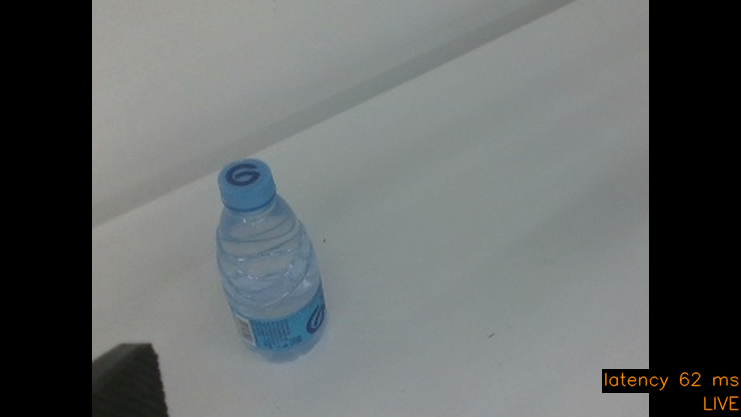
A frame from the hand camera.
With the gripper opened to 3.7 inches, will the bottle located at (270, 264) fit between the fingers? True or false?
True
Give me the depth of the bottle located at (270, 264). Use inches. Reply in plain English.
16.8 inches or so.
